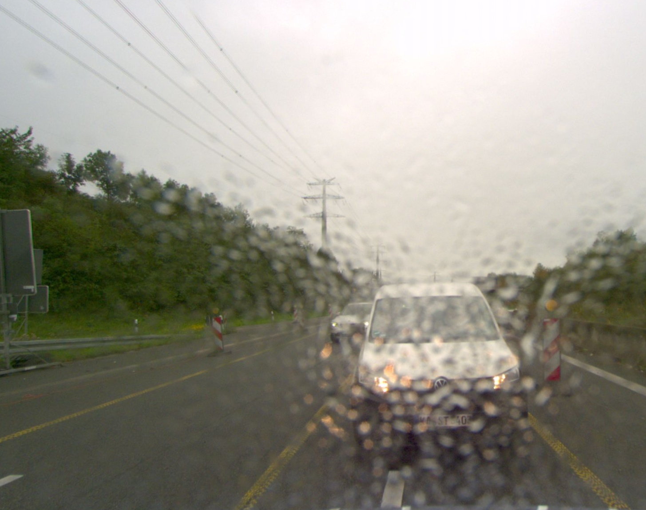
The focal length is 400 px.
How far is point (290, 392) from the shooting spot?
7657 millimetres

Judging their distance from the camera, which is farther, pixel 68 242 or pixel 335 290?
pixel 335 290

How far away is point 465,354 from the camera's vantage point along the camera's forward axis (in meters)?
3.91

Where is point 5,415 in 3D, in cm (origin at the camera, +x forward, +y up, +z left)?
(750, -266, 497)

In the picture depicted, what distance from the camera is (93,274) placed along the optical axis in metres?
31.4

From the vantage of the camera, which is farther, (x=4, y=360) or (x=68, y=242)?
(x=68, y=242)

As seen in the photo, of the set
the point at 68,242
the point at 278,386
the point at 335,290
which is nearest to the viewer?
the point at 278,386

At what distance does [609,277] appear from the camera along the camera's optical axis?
196 ft

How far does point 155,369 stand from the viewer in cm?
1174

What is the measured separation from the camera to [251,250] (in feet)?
188

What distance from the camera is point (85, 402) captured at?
8.01 meters

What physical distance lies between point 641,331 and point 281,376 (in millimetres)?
8101

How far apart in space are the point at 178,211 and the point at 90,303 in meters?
30.7

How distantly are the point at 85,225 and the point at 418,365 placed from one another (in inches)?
1320

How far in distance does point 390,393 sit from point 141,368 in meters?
10.2

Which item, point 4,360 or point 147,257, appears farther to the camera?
point 147,257

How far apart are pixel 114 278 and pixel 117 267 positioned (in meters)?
1.02

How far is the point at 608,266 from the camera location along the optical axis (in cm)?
6650

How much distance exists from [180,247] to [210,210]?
25541 millimetres

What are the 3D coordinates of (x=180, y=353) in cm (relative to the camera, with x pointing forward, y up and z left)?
(1541, -356, 484)

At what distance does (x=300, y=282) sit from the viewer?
5844 cm

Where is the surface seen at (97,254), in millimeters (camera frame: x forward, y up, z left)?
(33890, -288, 15733)

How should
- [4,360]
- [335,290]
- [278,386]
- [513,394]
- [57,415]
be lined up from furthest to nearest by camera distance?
1. [335,290]
2. [4,360]
3. [278,386]
4. [57,415]
5. [513,394]
